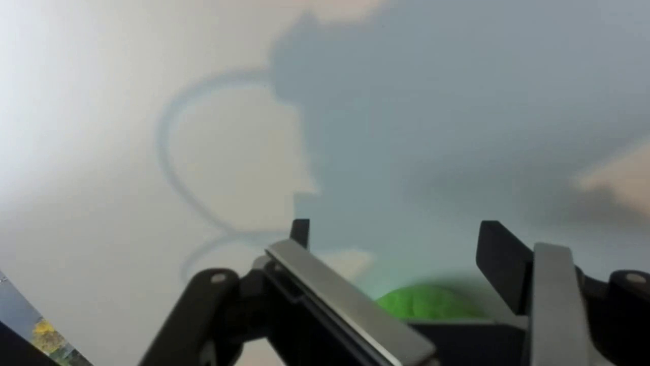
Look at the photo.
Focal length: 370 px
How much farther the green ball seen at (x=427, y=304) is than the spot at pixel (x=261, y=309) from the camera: 81 mm.
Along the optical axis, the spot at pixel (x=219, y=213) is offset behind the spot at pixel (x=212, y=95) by 36 mm.
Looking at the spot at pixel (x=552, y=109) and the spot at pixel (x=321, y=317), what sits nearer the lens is the spot at pixel (x=321, y=317).
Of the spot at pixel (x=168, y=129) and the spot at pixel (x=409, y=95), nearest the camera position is the spot at pixel (x=409, y=95).
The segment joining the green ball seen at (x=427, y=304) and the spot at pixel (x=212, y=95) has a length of 155 mm.
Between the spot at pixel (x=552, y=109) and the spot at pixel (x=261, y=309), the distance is 140 mm.
